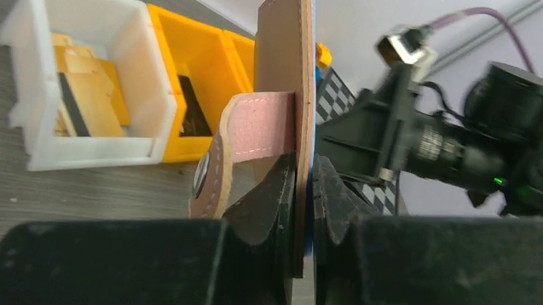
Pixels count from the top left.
### Should you shift left or right to be lined up with the white bin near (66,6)?
left

### Tell me the distance from the viewpoint to the white bin. Measure in centimeters. Just the number.
36.8

